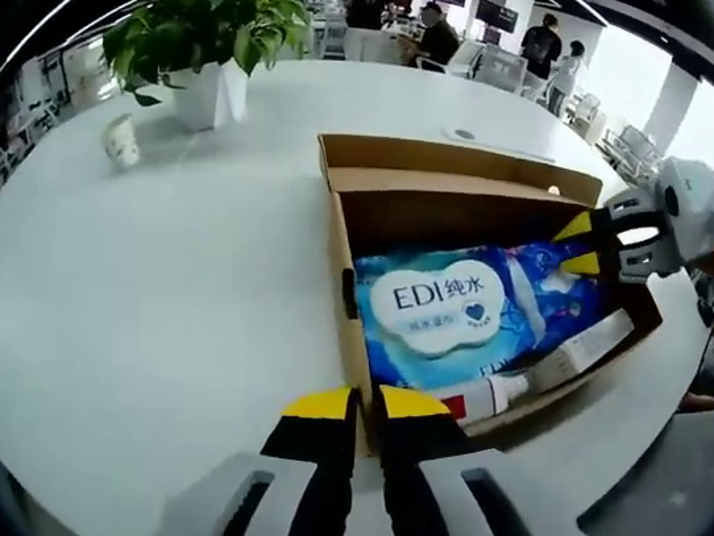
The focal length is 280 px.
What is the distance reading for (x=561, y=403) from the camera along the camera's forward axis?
0.599 feet

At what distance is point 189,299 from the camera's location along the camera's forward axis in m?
0.216

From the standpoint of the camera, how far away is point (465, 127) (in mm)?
494

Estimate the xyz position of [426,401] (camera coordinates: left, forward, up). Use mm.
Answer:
(-24, 88, -47)

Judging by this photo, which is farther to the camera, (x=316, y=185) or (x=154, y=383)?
(x=316, y=185)

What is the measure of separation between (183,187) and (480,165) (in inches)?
15.66

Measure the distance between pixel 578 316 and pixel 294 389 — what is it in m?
0.248

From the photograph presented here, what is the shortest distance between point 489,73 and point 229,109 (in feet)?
10.189

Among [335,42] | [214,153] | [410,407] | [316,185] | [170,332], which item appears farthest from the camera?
[335,42]

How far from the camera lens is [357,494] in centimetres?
14.3

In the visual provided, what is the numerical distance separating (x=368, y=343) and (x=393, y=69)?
3.058 feet

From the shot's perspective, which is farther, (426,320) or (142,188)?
(142,188)

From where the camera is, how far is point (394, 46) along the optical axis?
7.285 feet

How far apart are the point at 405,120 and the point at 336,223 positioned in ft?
1.325

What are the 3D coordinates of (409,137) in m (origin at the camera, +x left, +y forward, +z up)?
(-0.085, 0.423, 0.217)

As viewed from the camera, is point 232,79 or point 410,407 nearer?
point 410,407

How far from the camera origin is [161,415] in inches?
6.04

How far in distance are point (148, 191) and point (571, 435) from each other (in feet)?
1.864

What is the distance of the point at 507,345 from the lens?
0.607ft

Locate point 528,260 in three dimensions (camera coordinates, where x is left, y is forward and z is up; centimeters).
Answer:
(-15.5, 21.7, 0.7)

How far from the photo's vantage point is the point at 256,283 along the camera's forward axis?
0.765 feet

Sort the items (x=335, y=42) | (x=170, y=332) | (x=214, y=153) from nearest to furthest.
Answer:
(x=170, y=332)
(x=214, y=153)
(x=335, y=42)

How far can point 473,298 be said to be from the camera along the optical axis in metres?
0.203
